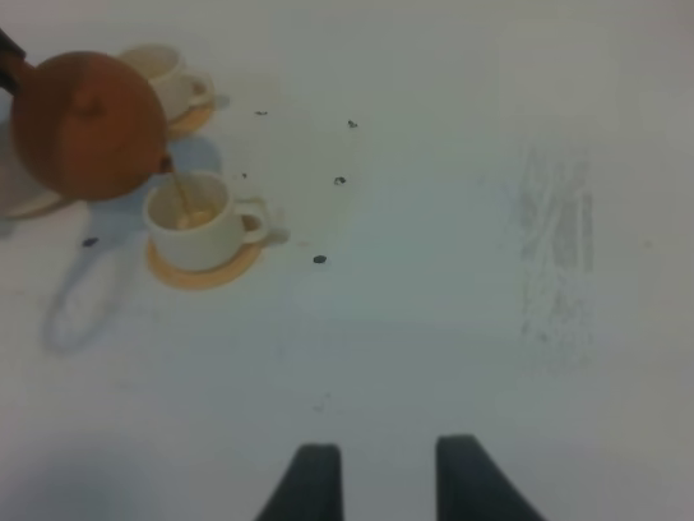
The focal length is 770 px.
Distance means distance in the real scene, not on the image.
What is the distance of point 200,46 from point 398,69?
6.77 inches

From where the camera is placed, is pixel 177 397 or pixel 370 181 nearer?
pixel 177 397

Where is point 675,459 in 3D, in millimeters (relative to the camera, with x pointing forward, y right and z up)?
(372, 157, -95)

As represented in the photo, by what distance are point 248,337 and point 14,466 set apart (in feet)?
0.446

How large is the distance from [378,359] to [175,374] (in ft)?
0.370

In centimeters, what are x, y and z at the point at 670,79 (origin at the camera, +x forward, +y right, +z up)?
(57.0, 23.5, 13.1)

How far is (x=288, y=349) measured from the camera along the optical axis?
436mm

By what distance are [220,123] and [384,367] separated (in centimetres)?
25.7

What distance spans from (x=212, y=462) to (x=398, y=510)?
0.320ft

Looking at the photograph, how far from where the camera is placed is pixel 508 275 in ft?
1.501

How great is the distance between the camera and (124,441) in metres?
0.407

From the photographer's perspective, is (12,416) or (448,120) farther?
(448,120)

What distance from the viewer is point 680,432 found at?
0.380 m

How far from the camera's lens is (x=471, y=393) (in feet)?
1.329

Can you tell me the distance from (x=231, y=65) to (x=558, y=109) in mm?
261

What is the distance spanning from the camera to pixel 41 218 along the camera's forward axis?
530mm

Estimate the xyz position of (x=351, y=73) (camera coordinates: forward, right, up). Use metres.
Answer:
(0.613, 0.004, 0.146)

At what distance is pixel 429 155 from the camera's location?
1.765 feet

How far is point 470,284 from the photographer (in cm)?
45.6

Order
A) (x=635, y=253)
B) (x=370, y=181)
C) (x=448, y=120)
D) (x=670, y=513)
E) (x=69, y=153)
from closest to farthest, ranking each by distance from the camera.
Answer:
(x=670, y=513) < (x=69, y=153) < (x=635, y=253) < (x=370, y=181) < (x=448, y=120)

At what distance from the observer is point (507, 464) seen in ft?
1.236

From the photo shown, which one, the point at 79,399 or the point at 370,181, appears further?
the point at 370,181

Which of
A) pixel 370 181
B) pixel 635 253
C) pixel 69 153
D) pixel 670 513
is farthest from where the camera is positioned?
pixel 370 181
